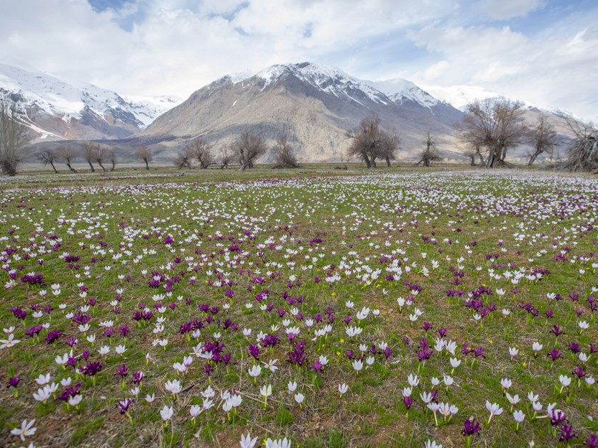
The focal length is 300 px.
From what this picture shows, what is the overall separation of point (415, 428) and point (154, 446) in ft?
10.3

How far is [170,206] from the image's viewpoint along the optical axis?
1991 cm

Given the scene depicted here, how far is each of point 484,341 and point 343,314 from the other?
8.73 ft

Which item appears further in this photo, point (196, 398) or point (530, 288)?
point (530, 288)

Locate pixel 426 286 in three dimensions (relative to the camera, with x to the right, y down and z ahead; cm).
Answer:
(329, 161, 731)

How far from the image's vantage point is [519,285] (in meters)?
7.04

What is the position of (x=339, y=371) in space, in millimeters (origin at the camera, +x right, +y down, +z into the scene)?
(659, 2350, 4639)

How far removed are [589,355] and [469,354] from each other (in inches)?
76.1

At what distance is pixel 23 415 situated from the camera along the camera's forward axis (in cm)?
410

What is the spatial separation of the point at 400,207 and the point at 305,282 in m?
12.0

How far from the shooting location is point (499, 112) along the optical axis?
217 feet

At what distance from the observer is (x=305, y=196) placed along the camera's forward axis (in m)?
24.0

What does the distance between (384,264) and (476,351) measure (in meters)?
4.42

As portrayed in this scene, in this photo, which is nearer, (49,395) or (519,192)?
(49,395)

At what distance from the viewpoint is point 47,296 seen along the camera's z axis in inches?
294

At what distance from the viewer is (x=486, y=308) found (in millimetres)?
5911

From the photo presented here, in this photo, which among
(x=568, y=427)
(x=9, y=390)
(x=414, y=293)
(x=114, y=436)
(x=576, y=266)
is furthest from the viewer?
(x=576, y=266)

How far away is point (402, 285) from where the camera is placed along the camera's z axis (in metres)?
7.46

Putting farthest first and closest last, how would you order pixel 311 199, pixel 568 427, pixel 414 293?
pixel 311 199
pixel 414 293
pixel 568 427

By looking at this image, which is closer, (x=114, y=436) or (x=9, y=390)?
(x=114, y=436)

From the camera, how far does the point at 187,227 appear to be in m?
14.3

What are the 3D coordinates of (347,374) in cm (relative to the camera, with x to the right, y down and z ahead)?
(78, 237, 458)

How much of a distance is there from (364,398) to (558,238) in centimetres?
1093
